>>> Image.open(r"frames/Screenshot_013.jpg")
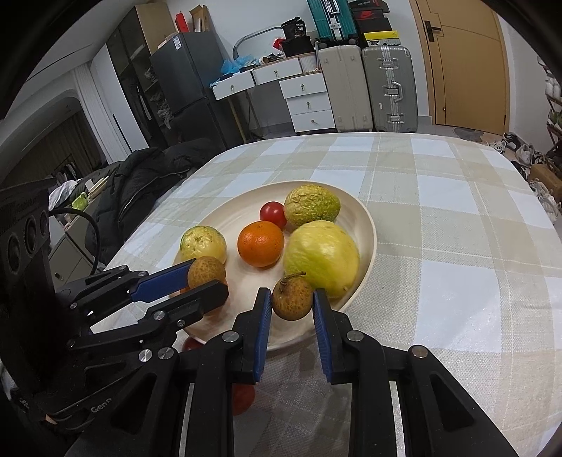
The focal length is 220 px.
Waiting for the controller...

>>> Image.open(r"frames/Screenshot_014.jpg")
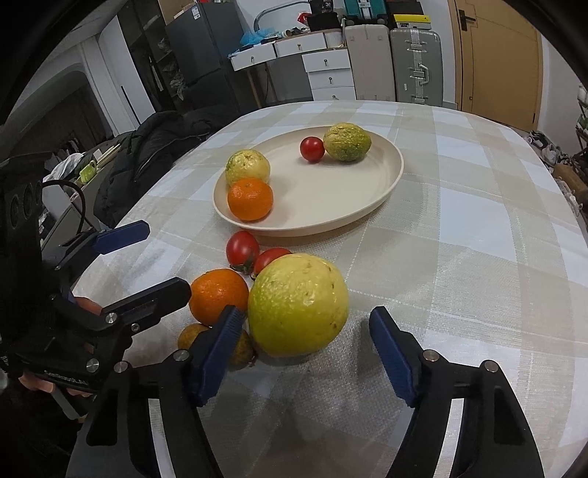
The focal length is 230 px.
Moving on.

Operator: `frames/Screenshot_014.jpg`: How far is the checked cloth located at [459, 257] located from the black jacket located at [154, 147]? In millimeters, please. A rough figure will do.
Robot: about 837 millimetres
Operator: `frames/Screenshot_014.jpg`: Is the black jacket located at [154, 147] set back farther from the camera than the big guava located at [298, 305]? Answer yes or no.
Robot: yes
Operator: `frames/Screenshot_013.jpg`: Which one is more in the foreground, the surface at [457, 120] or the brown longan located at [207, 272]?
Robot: the brown longan located at [207, 272]
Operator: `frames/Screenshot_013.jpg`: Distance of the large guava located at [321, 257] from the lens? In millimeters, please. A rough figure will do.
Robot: about 130 millimetres
